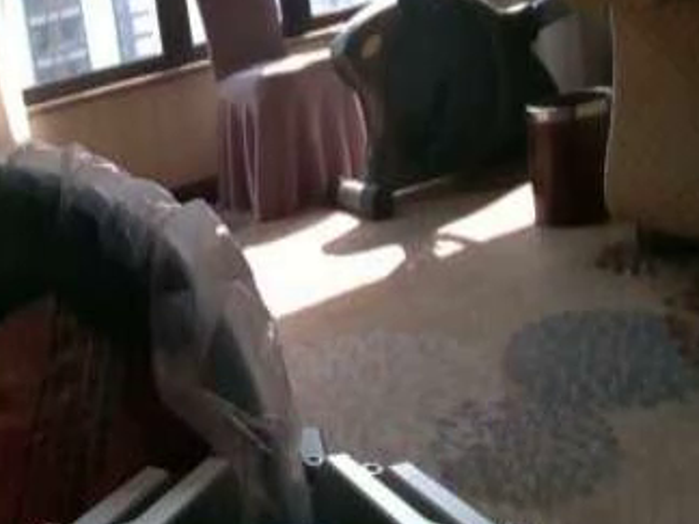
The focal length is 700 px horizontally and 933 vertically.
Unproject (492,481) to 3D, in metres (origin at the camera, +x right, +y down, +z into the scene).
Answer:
(0.212, 0.251, 1.144)

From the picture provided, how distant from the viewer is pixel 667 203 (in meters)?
1.72

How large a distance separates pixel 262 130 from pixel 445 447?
1627mm

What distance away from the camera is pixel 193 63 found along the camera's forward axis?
3036mm

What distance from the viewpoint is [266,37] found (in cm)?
309.3

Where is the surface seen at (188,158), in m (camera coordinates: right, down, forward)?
(-0.720, -0.348, 3.072)

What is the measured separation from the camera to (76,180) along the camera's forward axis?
0.22 m

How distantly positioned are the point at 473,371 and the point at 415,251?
2.266 ft

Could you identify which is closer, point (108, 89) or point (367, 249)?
point (367, 249)

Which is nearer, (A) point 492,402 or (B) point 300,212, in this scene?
(A) point 492,402

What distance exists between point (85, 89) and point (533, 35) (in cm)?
184.6

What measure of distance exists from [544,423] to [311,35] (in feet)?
7.71

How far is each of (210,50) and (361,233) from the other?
106.8 cm

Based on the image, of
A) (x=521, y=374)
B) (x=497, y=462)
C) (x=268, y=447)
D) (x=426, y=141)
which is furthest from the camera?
(x=426, y=141)

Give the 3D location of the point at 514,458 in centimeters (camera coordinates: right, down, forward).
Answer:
(25.4, 23.2, 119.1)

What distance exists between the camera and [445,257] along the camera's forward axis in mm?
2028

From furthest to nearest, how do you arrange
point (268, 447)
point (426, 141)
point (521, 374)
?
point (426, 141), point (521, 374), point (268, 447)

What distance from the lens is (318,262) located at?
2179 mm

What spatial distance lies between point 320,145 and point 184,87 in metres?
0.70

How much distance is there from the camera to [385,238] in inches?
89.40

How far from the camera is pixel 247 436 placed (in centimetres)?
19.8

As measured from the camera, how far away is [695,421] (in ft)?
4.00
